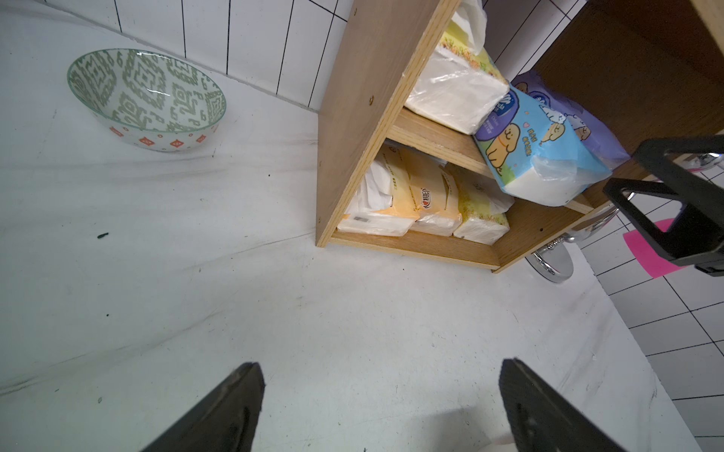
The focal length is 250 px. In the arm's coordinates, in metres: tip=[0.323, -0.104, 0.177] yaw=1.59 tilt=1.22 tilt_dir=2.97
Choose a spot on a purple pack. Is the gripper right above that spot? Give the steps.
Purple pack: at (599, 140)
Where the gripper would land: (279, 416)
Gap right in the image ≈ 0.233 m
Gap up in the image ≈ 0.220 m
Image right, in the arm's axes = (cos(yaw), sin(yaw)) = (cos(1.59), sin(1.59)) = (-0.019, 1.000)
Image up, in the arm's axes = (-sin(yaw), cos(yaw)) = (-1.000, -0.019)
Move = gap right × image right + gap up × image up = 0.233 × (-0.019, 1.000) + 0.220 × (-1.000, -0.019) = (-0.224, 0.229) m
New position = tip + move = (0.323, -0.104) + (-0.224, 0.229) = (0.099, 0.125) m
Length of the move = √((-0.224)² + 0.229²) = 0.320 m
Lined up (within 0.02 m)? 0.320 ≥ 0.02, so no
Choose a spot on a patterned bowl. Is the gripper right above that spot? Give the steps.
Patterned bowl: at (149, 96)
Where the gripper would land: (279, 416)
Gap right in the image ≈ -0.214 m
Gap up in the image ≈ 0.266 m
Image right, in the arm's axes = (cos(yaw), sin(yaw)) = (cos(1.59), sin(1.59)) = (-0.019, 1.000)
Image up, in the arm's axes = (-sin(yaw), cos(yaw)) = (-1.000, -0.019)
Move = gap right × image right + gap up × image up = -0.214 × (-0.019, 1.000) + 0.266 × (-1.000, -0.019) = (-0.262, -0.219) m
New position = tip + move = (0.323, -0.104) + (-0.262, -0.219) = (0.061, -0.323) m
Length of the move = √((-0.262)² + (-0.219)²) = 0.341 m
Lined up (within 0.02 m)? 0.341 ≥ 0.02, so no
